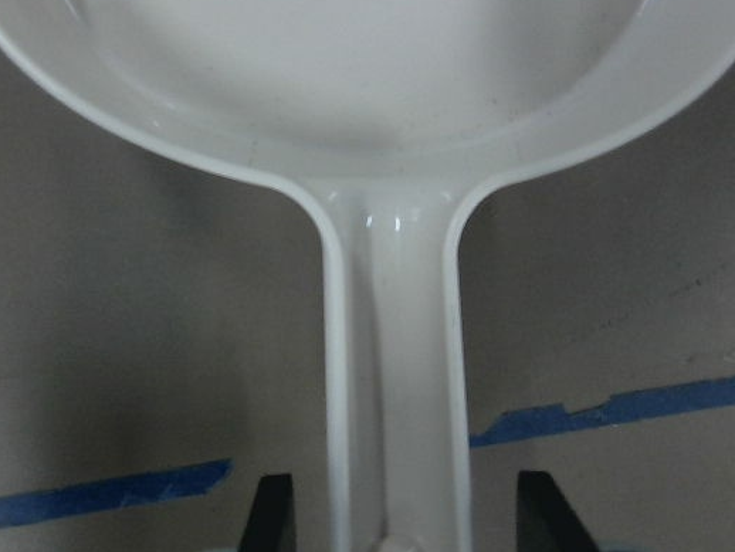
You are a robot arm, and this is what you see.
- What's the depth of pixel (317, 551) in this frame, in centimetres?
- Depth: 21.5 cm.
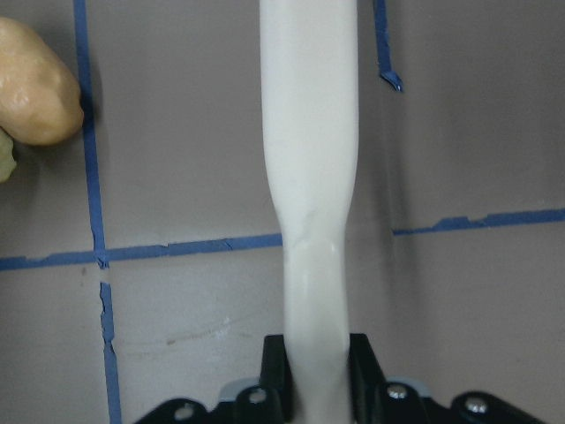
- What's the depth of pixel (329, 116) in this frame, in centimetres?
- Depth: 15.9 cm.
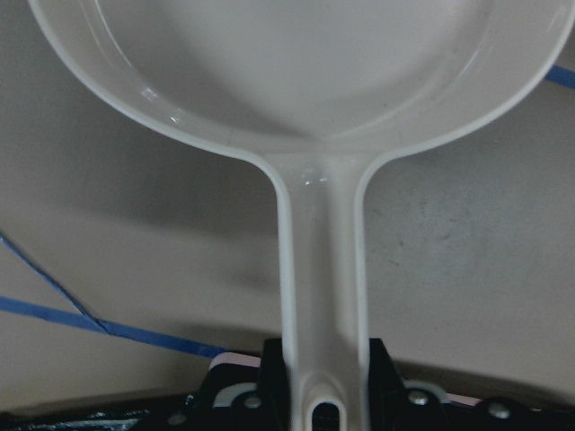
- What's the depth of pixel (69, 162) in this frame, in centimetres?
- Depth: 25.4 cm.
